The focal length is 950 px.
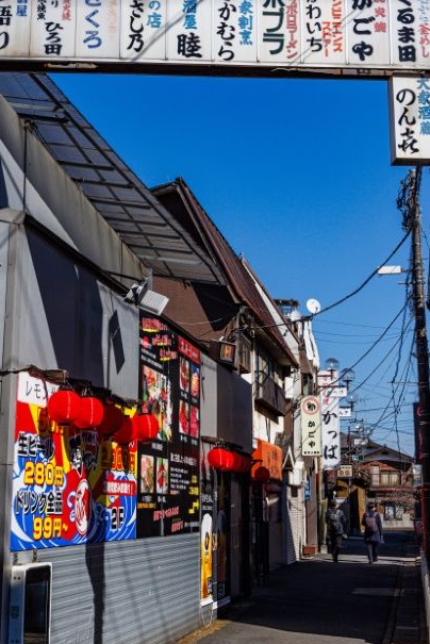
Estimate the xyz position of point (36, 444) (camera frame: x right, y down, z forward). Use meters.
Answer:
(-1.75, 1.20, 9.43)

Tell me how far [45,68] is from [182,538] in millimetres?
9263

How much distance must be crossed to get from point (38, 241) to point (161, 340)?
17.5ft

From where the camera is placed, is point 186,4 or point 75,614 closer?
point 186,4

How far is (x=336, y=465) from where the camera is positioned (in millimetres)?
46612

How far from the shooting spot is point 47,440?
9.74 m

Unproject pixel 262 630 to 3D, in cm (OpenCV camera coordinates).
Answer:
(81, 528, 1647)

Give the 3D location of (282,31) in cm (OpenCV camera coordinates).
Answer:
(62, -268, 870)

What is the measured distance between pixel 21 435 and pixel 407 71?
16.2 ft

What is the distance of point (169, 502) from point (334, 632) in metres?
3.95

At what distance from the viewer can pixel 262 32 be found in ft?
28.5

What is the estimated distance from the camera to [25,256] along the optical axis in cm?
939

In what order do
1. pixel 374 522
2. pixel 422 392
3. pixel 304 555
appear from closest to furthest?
pixel 422 392 < pixel 374 522 < pixel 304 555

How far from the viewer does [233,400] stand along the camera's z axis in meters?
21.4

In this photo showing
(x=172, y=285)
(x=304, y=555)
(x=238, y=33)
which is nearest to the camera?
(x=238, y=33)

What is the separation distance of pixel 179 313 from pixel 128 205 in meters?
10.2

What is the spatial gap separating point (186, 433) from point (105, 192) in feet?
15.6

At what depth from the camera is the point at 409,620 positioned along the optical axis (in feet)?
60.7

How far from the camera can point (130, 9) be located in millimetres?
8707

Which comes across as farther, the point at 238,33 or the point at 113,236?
the point at 113,236

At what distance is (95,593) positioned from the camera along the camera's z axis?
11.1m

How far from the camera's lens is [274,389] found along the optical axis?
32.5 meters
